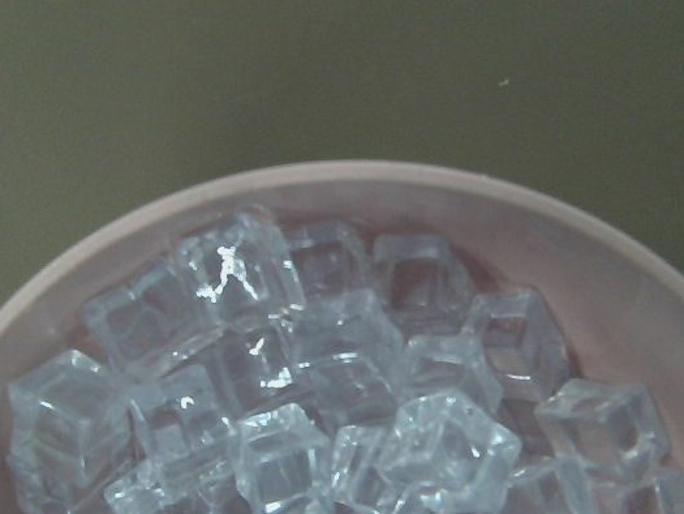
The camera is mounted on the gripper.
From the viewpoint of this photo, the ice located at (x=425, y=287) is 15.8 cm away.
A grasp on the ice located at (x=425, y=287) requires a jaw opening of about 2.5 cm.
